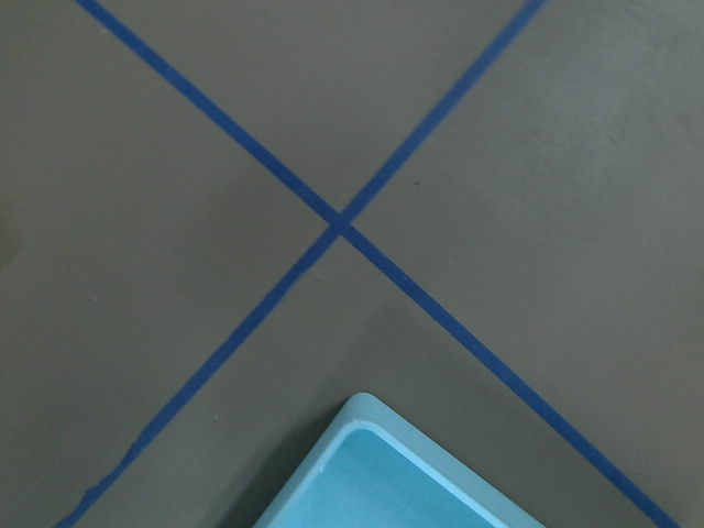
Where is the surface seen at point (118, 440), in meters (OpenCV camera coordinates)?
(-0.165, 0.126, 0.357)

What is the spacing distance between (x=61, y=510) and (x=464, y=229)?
34.7cm

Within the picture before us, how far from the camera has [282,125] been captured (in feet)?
1.161

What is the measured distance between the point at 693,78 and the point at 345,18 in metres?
0.244

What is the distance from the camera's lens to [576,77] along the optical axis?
350mm

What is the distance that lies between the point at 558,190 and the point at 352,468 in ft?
0.785

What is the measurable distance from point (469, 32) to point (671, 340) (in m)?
0.256

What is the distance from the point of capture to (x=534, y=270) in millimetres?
353

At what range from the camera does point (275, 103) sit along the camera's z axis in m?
0.354

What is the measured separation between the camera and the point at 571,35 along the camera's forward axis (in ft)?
1.147

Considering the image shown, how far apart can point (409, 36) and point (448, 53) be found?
0.029 m

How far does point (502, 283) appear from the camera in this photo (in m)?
0.353

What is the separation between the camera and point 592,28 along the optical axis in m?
0.349

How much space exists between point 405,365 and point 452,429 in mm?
55

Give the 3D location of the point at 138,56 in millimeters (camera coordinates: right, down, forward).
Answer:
(-150, -144, 355)

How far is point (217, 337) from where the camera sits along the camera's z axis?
355 mm

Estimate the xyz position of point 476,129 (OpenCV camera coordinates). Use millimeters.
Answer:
(86, -92, 351)

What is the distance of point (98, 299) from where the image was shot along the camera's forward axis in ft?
1.170
